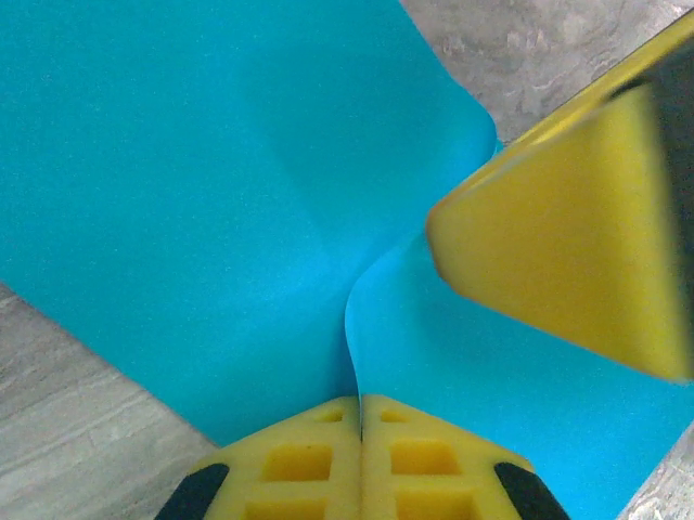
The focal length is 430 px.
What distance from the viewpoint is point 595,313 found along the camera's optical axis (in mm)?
55

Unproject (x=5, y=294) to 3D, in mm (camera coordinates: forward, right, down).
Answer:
(67, -55, 5)

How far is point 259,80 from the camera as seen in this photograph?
8.5 centimetres

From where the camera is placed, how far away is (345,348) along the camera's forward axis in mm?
92

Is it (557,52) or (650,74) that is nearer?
(650,74)

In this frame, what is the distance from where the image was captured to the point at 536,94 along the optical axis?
123 millimetres

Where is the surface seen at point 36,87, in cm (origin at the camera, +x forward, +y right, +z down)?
(6.8, -5.1, -2.8)

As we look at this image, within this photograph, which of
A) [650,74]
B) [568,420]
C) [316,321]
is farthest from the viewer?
[568,420]

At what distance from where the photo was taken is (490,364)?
0.365ft

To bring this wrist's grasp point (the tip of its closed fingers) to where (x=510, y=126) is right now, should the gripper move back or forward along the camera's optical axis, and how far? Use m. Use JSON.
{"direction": "forward", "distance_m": 0.025}

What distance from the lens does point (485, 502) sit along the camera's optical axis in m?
0.055

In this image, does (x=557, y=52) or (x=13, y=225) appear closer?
(x=13, y=225)

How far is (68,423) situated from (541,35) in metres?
0.150

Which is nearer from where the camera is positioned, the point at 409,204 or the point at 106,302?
the point at 106,302

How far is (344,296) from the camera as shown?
92 mm

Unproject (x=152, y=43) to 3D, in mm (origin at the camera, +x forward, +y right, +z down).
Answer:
(76, -36, -39)

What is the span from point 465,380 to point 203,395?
6.4 centimetres

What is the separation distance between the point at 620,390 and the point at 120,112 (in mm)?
157

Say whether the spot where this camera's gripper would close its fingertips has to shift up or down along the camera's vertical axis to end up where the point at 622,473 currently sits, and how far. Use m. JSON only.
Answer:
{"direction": "down", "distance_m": 0.035}

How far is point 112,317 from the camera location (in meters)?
0.073

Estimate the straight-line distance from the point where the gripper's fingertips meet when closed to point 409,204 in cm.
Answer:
5.1

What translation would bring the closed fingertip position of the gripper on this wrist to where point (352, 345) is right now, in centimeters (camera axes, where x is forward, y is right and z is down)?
(0.0, -0.1, -1.7)

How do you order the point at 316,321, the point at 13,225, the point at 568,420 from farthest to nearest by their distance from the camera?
the point at 568,420
the point at 316,321
the point at 13,225

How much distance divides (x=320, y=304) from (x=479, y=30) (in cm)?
8.5

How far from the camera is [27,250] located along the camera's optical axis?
68mm

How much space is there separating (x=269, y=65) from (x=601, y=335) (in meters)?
0.076

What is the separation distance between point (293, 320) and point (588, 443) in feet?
0.342
